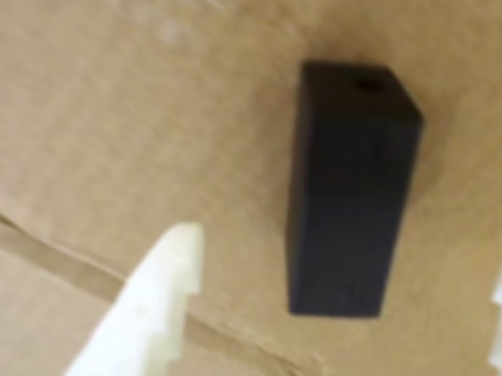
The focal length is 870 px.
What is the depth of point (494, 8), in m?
0.13
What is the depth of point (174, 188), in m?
0.14
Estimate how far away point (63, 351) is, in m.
0.16
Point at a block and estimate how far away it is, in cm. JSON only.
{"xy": [359, 123], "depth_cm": 11.8}
